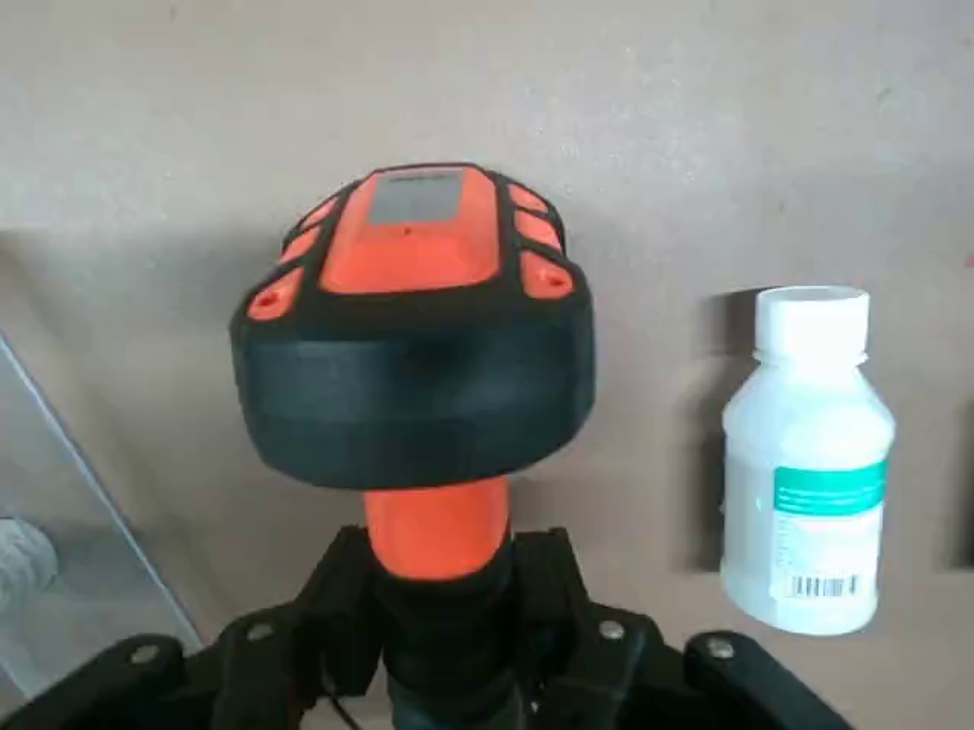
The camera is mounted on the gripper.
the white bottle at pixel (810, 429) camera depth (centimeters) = 16.1
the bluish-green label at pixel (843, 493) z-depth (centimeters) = 16.1
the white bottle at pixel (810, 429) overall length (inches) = 4.0
